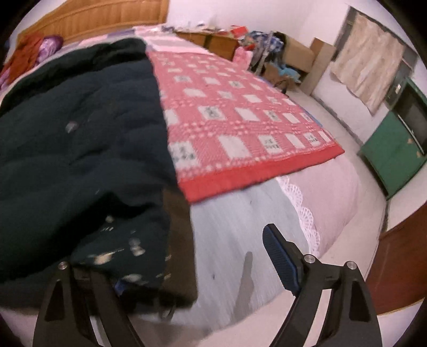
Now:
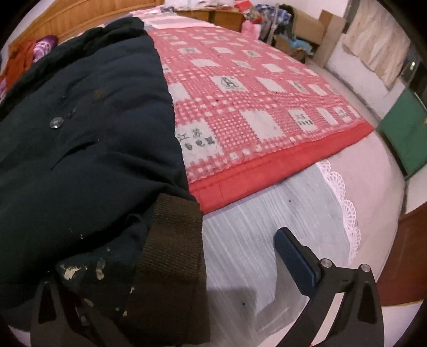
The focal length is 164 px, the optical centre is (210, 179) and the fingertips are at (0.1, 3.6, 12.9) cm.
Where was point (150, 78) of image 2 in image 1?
[150, 103]
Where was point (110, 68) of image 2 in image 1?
[118, 87]
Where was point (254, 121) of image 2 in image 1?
[227, 144]
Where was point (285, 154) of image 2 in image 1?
[249, 169]
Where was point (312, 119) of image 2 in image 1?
[279, 143]
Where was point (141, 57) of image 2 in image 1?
[143, 82]
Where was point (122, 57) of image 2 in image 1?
[127, 79]
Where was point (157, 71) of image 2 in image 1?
[155, 98]
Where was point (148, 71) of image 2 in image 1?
[148, 96]
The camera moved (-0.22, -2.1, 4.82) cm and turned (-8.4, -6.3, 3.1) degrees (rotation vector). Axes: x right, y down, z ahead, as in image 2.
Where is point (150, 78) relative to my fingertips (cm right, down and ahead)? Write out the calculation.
Same point in image 1: (150, 103)
Lens distortion: too large to triangulate
Depth: about 14.0 cm
Right of the camera: about -6.3 cm
Down from the camera: about -10.6 cm
Offset = (right, down, depth) - fingertips = (-6.3, -10.6, 14.0) - (0.1, 3.6, 12.9) = (-6.4, -14.2, 1.1) cm
Would the fingertips close on that exact spot? no
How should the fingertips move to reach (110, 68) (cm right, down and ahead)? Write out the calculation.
Same point in image 1: (118, 87)
Lens distortion: too large to triangulate
Depth: about 14.1 cm
Right of the camera: about -12.5 cm
Down from the camera: about -14.0 cm
Offset = (right, down, depth) - fingertips = (-12.5, -14.0, 14.1) - (0.1, 3.6, 12.9) = (-12.6, -17.6, 1.2) cm
Would the fingertips close on that exact spot? no
